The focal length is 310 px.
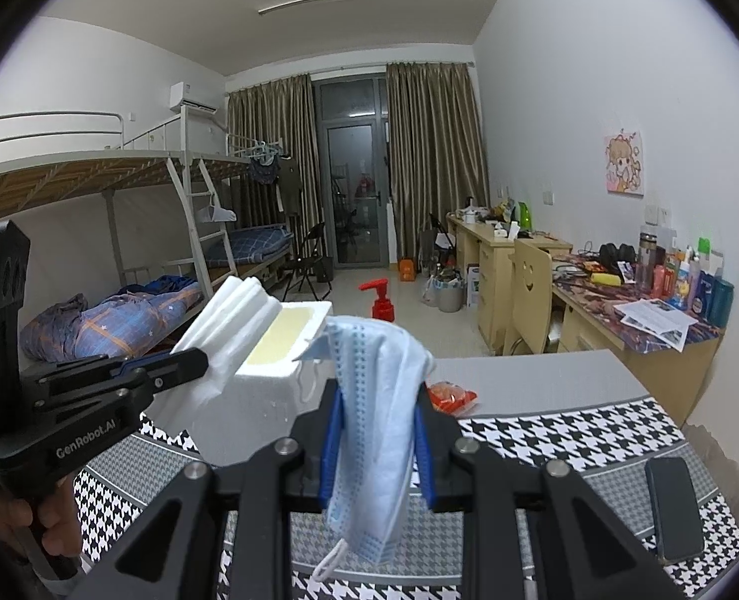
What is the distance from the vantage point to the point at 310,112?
10.935ft

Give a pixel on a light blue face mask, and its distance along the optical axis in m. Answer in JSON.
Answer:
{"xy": [375, 393], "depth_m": 0.107}

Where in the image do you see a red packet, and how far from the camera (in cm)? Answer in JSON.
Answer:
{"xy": [449, 393], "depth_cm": 41.8}

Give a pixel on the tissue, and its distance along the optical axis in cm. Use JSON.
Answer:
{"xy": [225, 319], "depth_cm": 17.9}

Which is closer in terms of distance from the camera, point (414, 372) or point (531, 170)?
point (414, 372)

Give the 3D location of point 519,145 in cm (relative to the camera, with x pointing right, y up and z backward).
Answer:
(134.1, 140.2, -226.1)

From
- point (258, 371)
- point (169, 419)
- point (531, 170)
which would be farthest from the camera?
point (531, 170)

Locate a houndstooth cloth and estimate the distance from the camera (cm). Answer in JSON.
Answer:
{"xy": [573, 449], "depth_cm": 30.0}

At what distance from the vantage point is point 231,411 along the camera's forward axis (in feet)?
0.907

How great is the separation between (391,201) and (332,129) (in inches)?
50.21

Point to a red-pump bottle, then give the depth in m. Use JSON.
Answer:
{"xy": [382, 304], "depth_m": 0.370}

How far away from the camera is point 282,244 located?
3.461m

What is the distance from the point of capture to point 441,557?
0.208 metres

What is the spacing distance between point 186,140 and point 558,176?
100.36 inches

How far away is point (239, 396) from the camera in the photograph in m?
0.266

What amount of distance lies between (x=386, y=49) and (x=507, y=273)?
133.17 inches

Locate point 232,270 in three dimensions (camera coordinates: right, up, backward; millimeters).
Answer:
(-996, 221, -2068)

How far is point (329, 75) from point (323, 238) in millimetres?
2249

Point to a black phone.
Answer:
(673, 508)

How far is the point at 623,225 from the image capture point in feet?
3.510

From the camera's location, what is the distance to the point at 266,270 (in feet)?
10.820

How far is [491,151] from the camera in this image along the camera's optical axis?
3.103 meters

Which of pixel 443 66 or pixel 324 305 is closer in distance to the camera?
pixel 324 305
